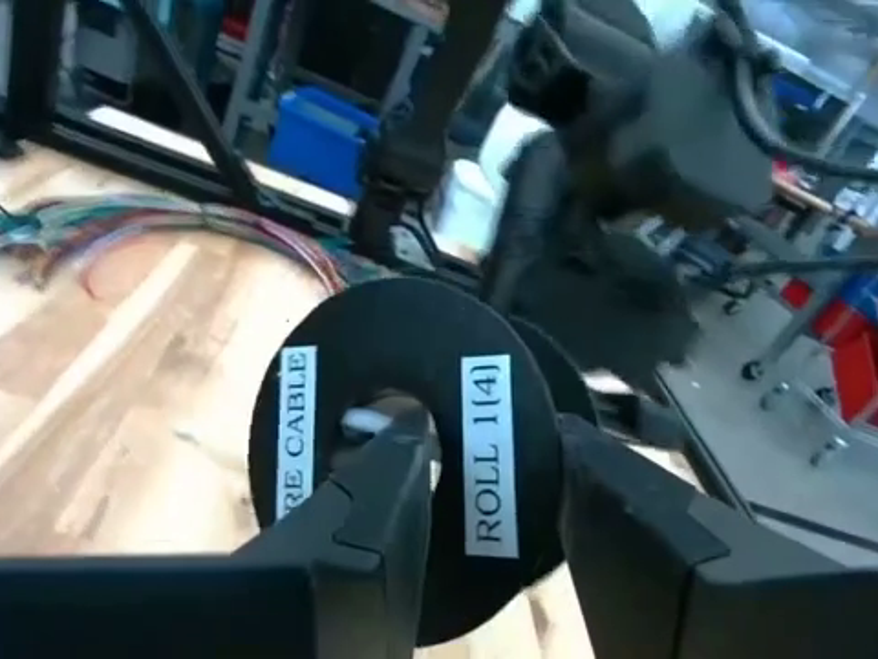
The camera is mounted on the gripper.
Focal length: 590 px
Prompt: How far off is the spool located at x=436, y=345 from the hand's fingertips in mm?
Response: 20 millimeters.

